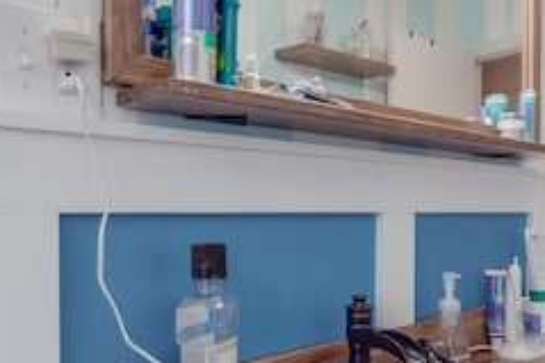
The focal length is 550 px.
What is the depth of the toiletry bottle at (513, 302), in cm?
111.7
